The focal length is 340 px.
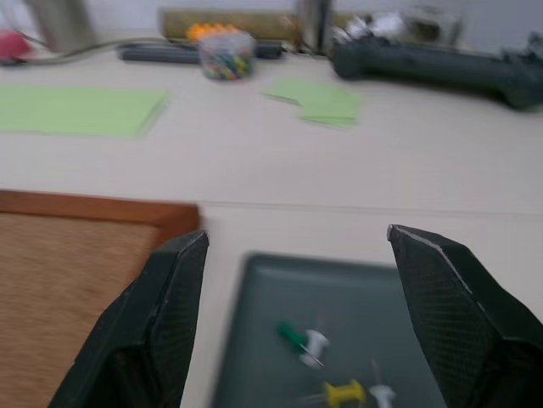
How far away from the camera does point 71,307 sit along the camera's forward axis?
0.484 feet

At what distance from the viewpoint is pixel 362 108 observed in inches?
14.15

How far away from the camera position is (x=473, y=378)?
0.206 ft

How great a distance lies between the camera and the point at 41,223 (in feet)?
0.612

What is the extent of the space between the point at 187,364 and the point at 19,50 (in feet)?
1.849

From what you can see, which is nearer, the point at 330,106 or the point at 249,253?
the point at 249,253

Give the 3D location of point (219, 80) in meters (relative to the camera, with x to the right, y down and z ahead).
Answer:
(-0.058, -0.149, 0.404)

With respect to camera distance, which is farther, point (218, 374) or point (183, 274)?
point (218, 374)

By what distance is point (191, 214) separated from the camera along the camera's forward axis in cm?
19.4

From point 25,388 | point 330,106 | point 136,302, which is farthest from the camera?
point 330,106

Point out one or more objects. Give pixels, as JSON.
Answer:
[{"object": "dark grey tray", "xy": [271, 289]}]

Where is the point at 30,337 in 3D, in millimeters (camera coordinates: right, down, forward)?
(-97, 55, 137)

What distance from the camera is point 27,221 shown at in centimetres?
18.8

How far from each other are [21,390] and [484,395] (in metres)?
0.147

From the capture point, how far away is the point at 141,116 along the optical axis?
326 millimetres

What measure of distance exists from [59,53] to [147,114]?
10.38 inches

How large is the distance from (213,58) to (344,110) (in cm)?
16.5

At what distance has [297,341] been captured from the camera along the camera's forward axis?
5.92 inches
